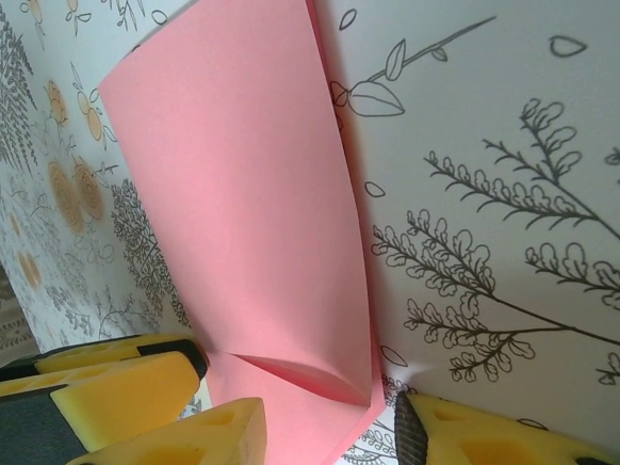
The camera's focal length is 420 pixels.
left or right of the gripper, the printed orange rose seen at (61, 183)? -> Left.
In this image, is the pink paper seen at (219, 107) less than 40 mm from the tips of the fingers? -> No.
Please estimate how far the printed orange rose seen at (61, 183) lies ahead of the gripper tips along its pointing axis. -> Roughly 146 mm.
